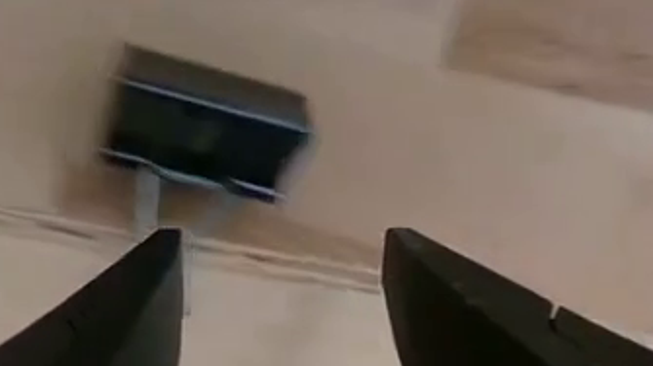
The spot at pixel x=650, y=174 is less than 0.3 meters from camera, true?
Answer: Yes.
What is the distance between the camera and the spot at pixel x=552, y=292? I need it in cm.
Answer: 14.8 centimeters.
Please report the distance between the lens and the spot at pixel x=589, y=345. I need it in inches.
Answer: 2.8 inches.
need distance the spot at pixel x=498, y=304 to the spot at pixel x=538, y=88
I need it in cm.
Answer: 5.6 centimeters.
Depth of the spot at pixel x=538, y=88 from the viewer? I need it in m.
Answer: 0.122 meters.
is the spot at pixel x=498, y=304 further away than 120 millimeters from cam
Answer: No.
